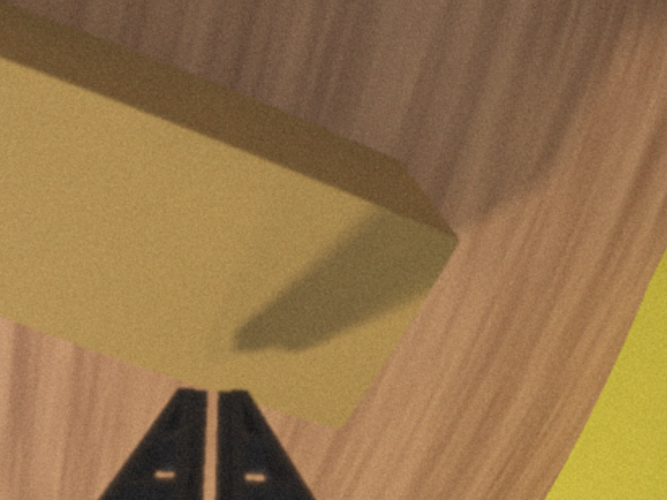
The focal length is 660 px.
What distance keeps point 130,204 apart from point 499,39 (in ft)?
0.291

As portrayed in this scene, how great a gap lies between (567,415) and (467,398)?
38 millimetres

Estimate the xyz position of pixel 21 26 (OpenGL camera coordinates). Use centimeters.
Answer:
(-5.6, 4.1, -10.6)

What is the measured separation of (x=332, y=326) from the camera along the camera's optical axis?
115mm

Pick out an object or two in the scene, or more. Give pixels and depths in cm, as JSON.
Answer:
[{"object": "block", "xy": [80, 186], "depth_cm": 9.6}]

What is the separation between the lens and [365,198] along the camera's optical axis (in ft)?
0.349

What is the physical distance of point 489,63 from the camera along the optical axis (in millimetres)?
141

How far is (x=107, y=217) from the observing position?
9.9cm

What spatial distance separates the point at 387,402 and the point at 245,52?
10.1 cm

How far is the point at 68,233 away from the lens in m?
0.099

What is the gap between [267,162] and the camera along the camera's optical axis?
100 mm

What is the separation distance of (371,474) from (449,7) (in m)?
0.132

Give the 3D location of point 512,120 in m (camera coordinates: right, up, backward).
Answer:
(0.042, 0.029, -0.148)

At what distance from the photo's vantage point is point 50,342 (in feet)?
0.506

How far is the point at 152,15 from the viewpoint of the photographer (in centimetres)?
12.4
